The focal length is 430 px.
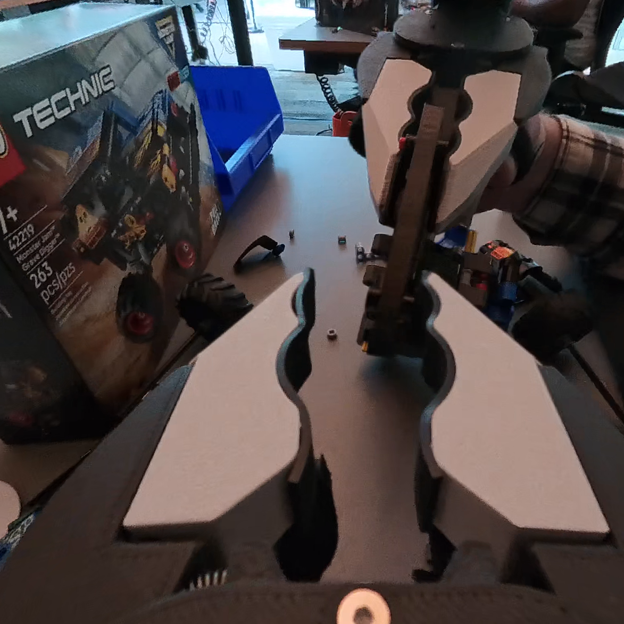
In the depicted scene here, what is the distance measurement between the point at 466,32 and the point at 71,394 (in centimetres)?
28.5

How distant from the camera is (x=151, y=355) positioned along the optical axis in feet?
1.035

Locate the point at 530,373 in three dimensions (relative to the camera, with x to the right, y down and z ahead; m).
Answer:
(0.047, 0.013, 0.085)

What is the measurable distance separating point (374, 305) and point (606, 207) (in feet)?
0.741

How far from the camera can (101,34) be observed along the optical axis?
0.260 meters

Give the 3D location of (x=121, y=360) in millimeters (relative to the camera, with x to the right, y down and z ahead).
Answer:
(-113, 30, 279)

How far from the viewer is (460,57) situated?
0.682ft

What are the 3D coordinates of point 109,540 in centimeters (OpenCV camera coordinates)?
(-2.8, 3.3, 6.4)

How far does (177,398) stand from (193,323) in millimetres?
240

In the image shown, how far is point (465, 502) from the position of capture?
63 millimetres

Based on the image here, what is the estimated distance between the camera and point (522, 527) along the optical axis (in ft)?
0.189

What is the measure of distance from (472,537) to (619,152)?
0.305 metres

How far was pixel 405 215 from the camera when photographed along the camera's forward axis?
0.151 m

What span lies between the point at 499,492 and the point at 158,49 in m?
0.360

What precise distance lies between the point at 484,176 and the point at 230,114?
519 mm

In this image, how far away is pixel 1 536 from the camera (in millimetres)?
240

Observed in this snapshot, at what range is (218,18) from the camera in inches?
147.02

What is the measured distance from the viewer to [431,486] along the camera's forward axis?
0.222 ft
